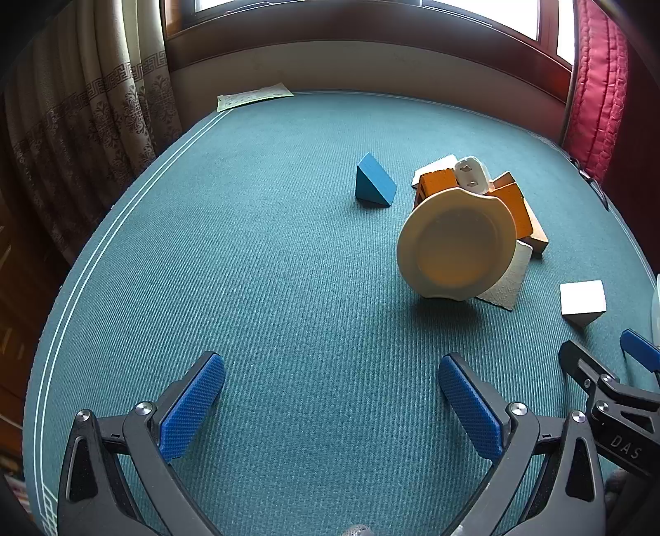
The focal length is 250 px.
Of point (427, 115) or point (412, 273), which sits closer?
point (412, 273)

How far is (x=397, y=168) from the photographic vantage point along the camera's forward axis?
21.2 cm

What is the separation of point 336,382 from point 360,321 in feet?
0.108

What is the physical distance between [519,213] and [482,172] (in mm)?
41

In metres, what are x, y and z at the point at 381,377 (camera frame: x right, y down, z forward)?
(0.023, 0.044, 0.108)

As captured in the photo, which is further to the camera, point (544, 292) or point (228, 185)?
point (228, 185)

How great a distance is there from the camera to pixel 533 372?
0.102 metres

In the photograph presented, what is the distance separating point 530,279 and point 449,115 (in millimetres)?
360

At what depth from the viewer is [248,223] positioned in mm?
168

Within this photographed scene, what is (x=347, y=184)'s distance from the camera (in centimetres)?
19.4

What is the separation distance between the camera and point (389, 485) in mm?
79

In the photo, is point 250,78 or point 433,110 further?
point 250,78

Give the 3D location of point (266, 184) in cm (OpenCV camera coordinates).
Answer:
(-5.3, -8.0, 19.6)

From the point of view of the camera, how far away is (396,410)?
0.324 ft

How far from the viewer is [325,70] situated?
0.406 meters

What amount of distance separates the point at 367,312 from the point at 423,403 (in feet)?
0.176

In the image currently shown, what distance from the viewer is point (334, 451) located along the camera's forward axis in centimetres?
8.9

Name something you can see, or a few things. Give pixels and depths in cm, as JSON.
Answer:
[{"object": "paper sheet", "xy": [251, 96], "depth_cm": 37.4}, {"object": "cream round lid", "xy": [456, 243], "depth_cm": 11.0}, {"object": "blue wedge", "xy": [373, 181], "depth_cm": 16.8}]
